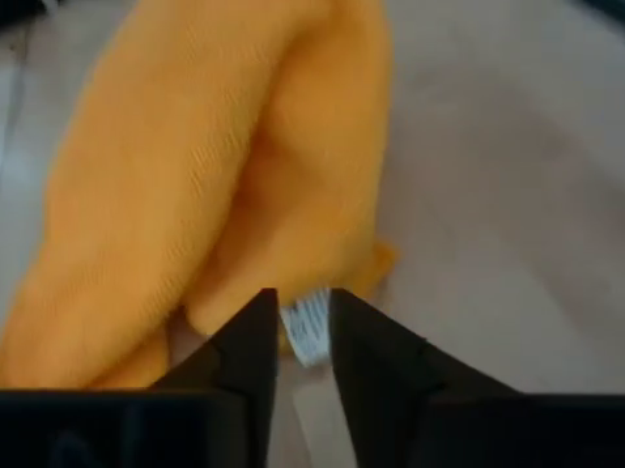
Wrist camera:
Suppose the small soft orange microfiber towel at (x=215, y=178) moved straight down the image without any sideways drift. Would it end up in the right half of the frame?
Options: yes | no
no
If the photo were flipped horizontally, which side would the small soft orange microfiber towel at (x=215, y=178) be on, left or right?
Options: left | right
right
